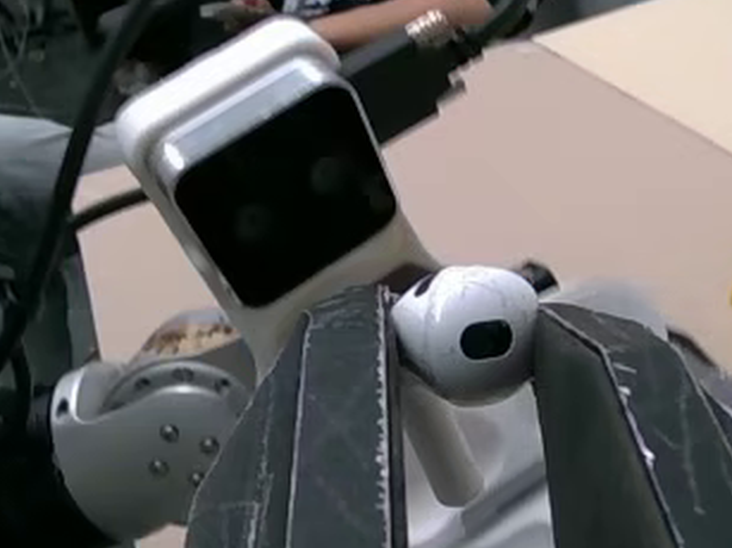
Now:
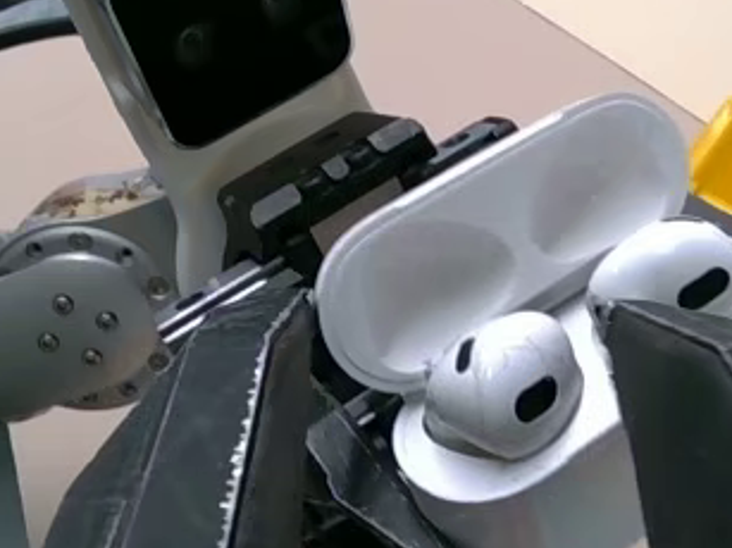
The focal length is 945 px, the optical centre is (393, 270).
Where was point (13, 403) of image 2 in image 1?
[131, 524]
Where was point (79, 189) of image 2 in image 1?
[182, 324]
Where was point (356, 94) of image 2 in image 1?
[412, 242]
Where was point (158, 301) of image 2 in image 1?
hidden
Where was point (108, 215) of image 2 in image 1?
[206, 350]
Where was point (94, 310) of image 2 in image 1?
[197, 437]
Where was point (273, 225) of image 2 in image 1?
hidden
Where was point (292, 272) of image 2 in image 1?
hidden
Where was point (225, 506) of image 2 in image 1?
on the gripper
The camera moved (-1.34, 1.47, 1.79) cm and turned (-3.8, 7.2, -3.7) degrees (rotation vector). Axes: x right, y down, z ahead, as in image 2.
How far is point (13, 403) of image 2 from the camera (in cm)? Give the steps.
In image 1: (131, 524)
Lens distortion: small
Corrected for the turn = (131, 524) rotated by (3.8, -7.2, 3.7) degrees = (-12, 446)
Disparity in y = 446 - 403 = 43 px
Pixels from centre = 446 - 270 = 176 px
Depth = (focal length * move down - pixels from centre * move ahead) / disparity = (945 * 1.47 - 176 * 1.79) / 43 = (1389.15 - 315.04) / 43 = 1074.11 / 43 = 25.0 cm
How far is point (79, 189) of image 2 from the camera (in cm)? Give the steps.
In image 1: (182, 324)
Lens distortion: small
Corrected for the turn = (182, 324) rotated by (3.8, -7.2, 3.7) degrees = (52, 244)
Disparity in y = 244 - 189 = 55 px
Pixels from centre = 244 - 270 = -26 px
Depth = (focal length * move down - pixels from centre * move ahead) / disparity = (945 * 1.47 - (-26) * 1.79) / 55 = (1389.15 - (-46.54)) / 55 = 1435.69 / 55 = 26.1 cm
